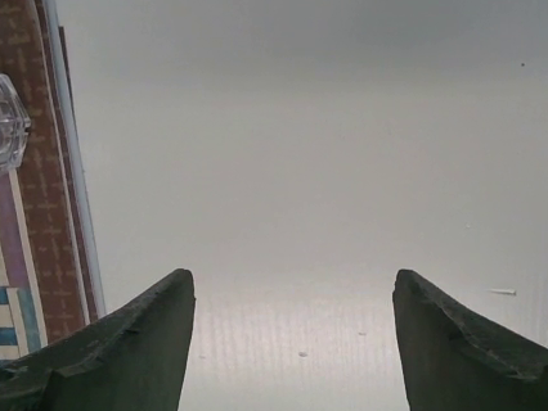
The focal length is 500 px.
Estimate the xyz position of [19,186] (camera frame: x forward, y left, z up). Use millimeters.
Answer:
(284, 140, 10)

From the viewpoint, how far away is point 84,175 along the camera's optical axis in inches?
10.95

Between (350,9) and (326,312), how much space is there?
0.510 feet

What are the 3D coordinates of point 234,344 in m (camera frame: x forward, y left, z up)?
(0.284, 0.022, -0.079)

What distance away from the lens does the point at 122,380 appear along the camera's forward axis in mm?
88

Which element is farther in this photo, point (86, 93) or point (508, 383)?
point (86, 93)

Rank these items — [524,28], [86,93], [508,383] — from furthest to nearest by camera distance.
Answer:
[86,93] > [524,28] > [508,383]

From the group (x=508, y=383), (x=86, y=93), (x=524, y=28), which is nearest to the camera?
(x=508, y=383)

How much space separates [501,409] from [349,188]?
0.190 metres

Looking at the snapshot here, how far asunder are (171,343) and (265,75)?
6.51 inches

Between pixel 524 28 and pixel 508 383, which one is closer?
pixel 508 383

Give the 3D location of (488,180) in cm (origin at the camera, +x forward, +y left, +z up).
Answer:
(24.5, -10.7, 1.2)

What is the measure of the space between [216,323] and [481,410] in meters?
0.218

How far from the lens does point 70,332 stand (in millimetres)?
297

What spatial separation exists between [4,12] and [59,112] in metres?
0.055

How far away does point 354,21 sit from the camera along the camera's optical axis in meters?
0.241

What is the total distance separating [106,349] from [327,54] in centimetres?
19.5

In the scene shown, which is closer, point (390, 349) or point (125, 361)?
point (125, 361)

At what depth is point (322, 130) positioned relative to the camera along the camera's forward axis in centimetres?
25.3

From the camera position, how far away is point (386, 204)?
25.5 centimetres

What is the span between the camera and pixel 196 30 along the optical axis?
25.4 cm

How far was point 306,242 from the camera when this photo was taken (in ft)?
0.871

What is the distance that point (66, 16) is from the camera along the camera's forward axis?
263 millimetres
